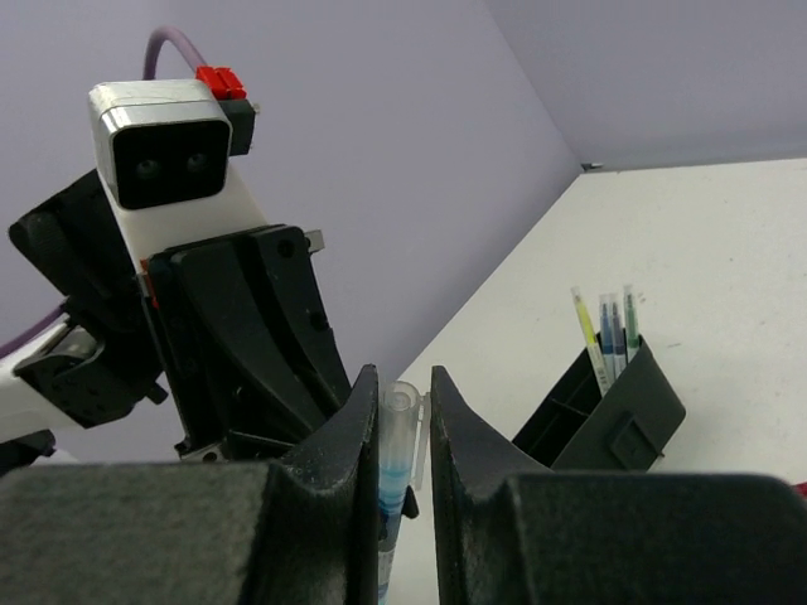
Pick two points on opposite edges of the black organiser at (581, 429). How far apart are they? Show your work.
Physical span ~ 10.6 cm
Edges: (562, 378), (660, 455)
Span in pixels = sqrt((660 - 562)**2 + (455 - 378)**2) = 125 px
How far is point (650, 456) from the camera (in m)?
0.425
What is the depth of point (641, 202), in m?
0.708
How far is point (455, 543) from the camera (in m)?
0.062
